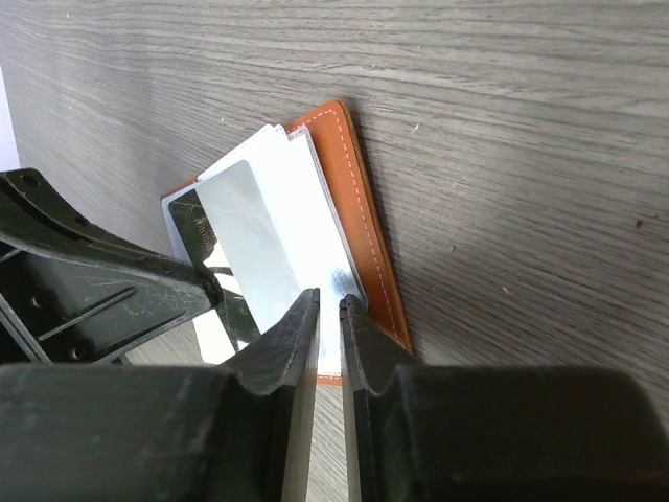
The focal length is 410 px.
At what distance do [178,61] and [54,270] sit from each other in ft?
0.385

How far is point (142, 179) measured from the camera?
10.57 inches

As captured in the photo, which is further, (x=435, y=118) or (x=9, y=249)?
(x=9, y=249)

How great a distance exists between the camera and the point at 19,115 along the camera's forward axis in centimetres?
48.7

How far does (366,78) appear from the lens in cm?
12.9

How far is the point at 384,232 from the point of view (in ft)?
0.450

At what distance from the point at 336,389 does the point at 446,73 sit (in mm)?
128

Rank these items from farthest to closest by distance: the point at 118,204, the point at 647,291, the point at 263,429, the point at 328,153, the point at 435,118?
the point at 118,204, the point at 328,153, the point at 435,118, the point at 647,291, the point at 263,429

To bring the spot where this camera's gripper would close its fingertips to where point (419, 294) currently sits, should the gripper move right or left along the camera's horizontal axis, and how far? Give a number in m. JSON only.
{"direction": "right", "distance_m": 0.030}

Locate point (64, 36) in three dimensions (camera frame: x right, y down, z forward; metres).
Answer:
(-0.212, -0.167, 0.316)

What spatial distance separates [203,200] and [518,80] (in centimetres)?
12.9

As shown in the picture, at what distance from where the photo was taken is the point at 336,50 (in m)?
0.135

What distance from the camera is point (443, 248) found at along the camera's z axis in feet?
0.402

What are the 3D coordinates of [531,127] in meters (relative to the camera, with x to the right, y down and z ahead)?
(0.047, -0.030, 0.098)

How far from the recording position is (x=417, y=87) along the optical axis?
0.384 ft

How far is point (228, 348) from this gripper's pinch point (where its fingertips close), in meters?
0.077

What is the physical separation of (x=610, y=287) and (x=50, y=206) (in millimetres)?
230

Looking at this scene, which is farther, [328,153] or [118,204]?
[118,204]

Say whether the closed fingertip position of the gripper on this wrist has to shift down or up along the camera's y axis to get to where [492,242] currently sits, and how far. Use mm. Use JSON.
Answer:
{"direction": "up", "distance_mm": 20}

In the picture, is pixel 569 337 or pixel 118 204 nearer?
pixel 569 337

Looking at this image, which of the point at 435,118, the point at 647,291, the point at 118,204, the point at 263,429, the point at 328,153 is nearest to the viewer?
the point at 263,429

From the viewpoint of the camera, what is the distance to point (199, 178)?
0.174 metres

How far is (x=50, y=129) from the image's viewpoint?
40.2cm

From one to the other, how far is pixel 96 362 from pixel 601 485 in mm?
209

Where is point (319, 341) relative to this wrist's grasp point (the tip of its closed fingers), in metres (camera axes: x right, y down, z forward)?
(-0.004, 0.018, 0.012)

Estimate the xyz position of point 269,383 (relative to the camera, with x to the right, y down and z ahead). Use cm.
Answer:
(-1.1, 2.2, 6.8)

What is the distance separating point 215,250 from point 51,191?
99 millimetres
